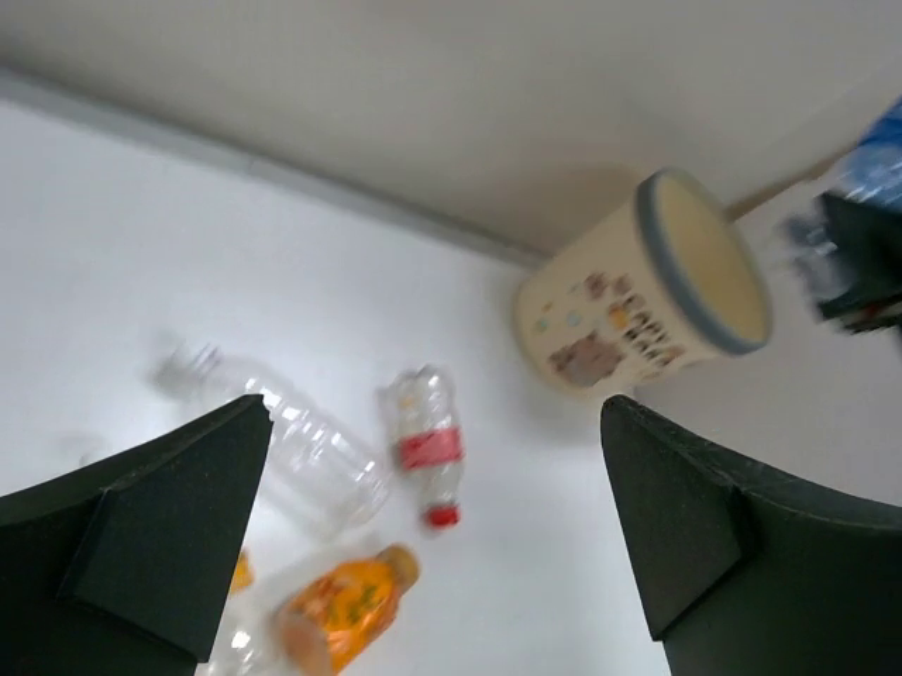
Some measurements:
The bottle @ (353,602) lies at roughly 423 millimeters from the camera.
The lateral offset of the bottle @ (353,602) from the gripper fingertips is 73 millimeters to the left.
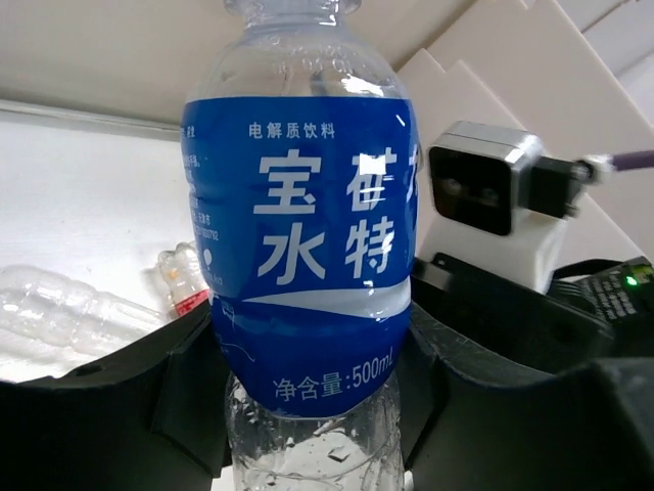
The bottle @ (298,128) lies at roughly 75 millimeters from the camera.
